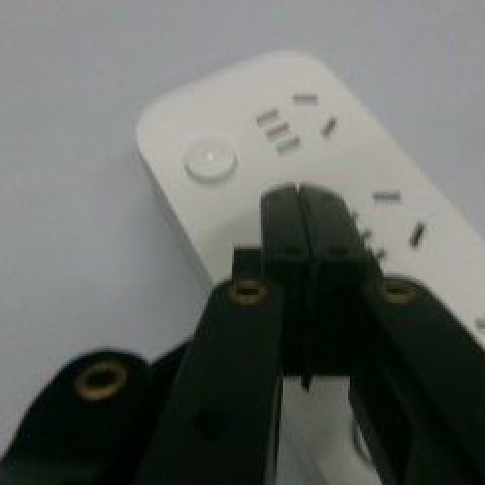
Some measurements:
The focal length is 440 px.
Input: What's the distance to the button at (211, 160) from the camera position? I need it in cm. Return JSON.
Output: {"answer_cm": 12.7}
